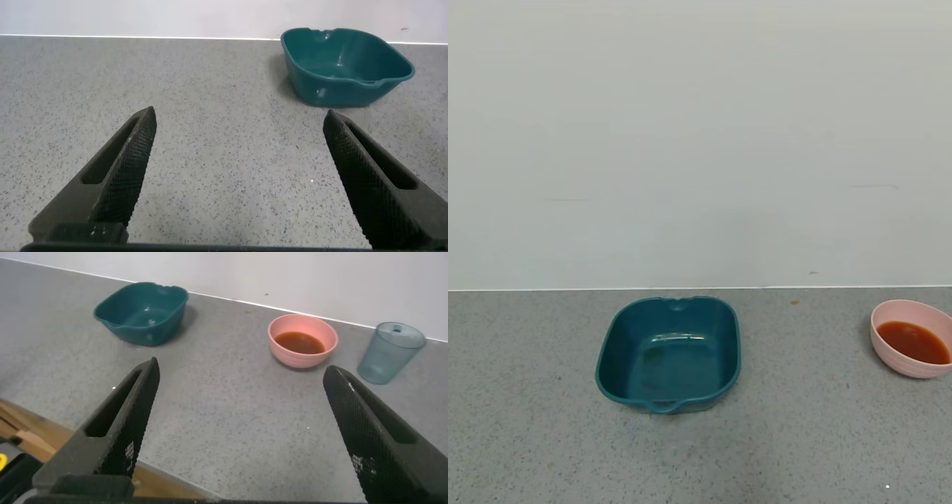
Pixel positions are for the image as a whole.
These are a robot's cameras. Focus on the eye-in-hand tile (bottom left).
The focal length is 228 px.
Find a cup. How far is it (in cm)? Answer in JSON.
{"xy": [390, 352], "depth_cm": 42.2}
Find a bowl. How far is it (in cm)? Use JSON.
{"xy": [302, 356], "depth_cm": 44.9}
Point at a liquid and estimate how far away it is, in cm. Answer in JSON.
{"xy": [301, 341], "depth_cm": 55.3}
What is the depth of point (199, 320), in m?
0.66
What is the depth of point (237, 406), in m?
0.46
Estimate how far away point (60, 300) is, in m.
0.77
